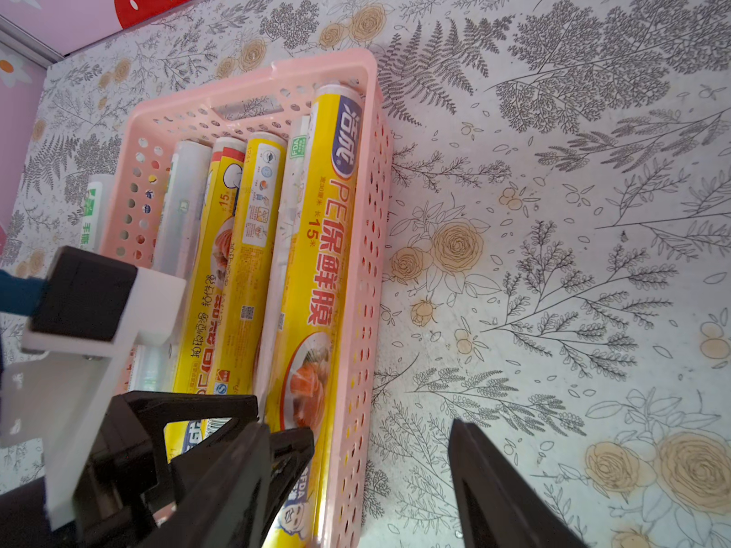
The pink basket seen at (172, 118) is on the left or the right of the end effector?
From what I can see, left.
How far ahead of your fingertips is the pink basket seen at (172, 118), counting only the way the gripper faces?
About 263 mm along the axis.
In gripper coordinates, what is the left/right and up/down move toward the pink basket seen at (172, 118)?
Move 181 mm to the left and 76 mm up.
